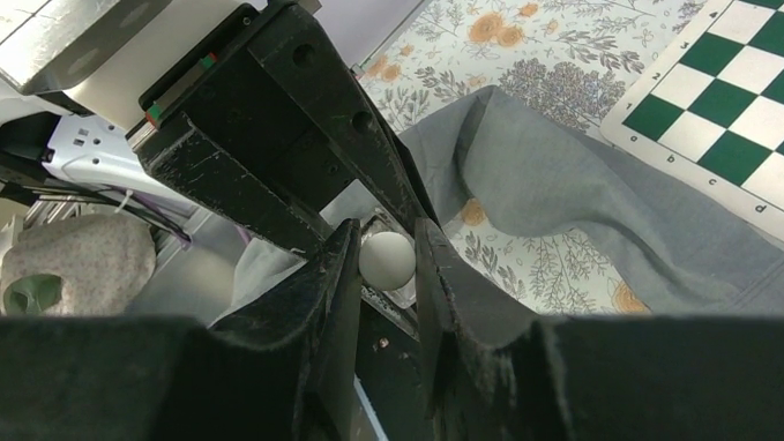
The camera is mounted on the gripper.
how far do the fingers have to go forward to get to the chessboard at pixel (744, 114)
[inches] Round it. 8
left or right for the chessboard right
